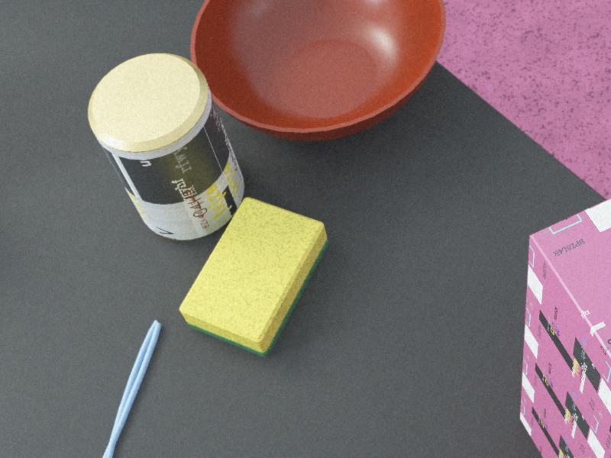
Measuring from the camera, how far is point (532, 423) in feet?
1.807

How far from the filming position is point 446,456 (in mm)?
574

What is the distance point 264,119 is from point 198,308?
15.3 cm

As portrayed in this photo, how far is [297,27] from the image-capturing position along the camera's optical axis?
2.455 feet

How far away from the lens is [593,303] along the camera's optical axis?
1.262ft

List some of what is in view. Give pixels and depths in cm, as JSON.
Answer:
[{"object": "can", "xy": [168, 145], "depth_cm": 58.7}, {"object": "sponge", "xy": [255, 276], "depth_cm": 62.5}]

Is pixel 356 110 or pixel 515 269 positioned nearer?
pixel 515 269

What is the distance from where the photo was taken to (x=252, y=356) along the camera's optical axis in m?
0.625

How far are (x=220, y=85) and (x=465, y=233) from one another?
19.8cm

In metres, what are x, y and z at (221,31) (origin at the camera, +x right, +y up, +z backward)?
(-0.060, 0.140, -0.721)

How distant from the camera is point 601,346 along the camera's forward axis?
378 millimetres

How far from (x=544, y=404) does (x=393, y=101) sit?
8.79 inches

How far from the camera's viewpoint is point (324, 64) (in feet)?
2.402

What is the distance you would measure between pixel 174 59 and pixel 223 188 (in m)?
0.088

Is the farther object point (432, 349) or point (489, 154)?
point (489, 154)

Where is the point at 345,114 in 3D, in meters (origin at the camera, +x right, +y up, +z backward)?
(0.028, 0.079, -0.705)

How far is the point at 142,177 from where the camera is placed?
24.07 inches

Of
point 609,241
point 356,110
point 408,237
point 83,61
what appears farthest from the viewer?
point 83,61
